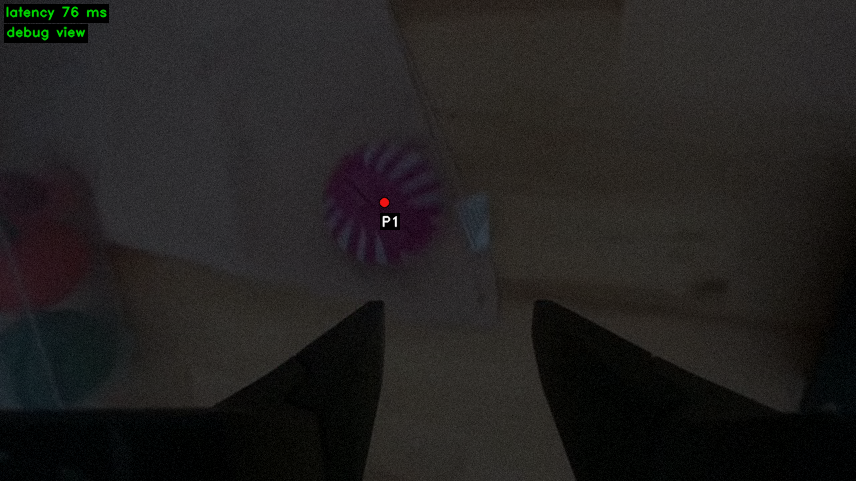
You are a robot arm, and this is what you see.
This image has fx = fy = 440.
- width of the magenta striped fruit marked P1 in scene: 5.4 cm
